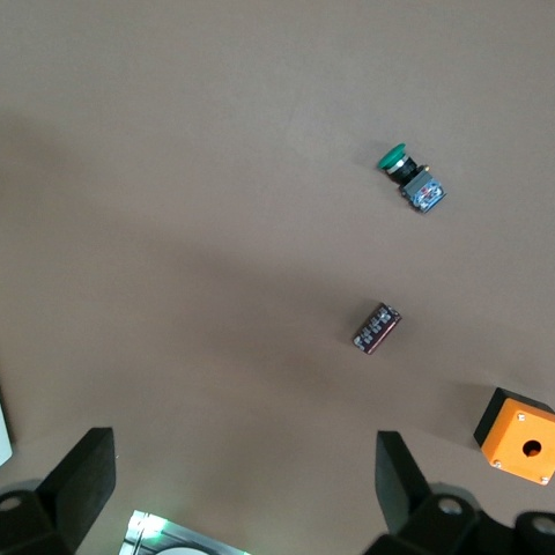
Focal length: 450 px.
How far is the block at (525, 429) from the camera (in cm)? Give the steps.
Actual size ~ 9.2 cm
Edge pixels: (505, 471), (539, 403)
Size in pixels = sqrt((539 - 505)**2 + (471 - 403)**2) = 76 px
Distance from the camera = focal length * actual size / size in pixels = 450 * 9.2 / 76 = 54.5 cm
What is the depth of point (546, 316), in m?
0.55
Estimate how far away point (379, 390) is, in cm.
58.5
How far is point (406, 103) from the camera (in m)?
0.51
